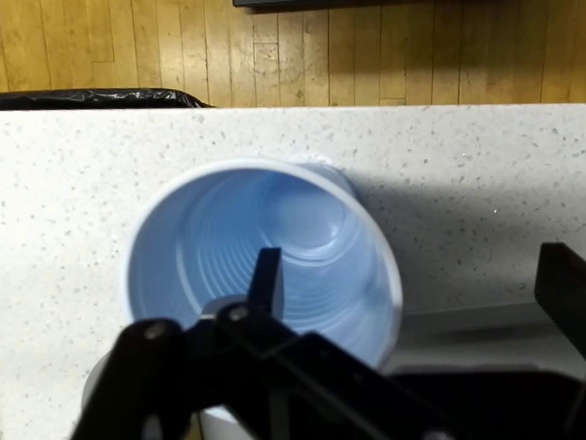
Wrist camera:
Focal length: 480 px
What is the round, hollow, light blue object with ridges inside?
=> A cup
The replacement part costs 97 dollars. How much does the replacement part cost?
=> 97 dollars
Quick one: depth of the blue cup at (297, 209)? No need to be exact.
=> Approx. 25 cm
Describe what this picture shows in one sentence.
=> A black gripper reaches over a blue cup on a pale speckled countertop, with a wooden floor beyond it.
what is distance of the spot at pixel (214, 426) to the camera
No need to be exact.
=> Approx. 28 cm
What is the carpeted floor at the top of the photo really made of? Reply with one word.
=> Wood
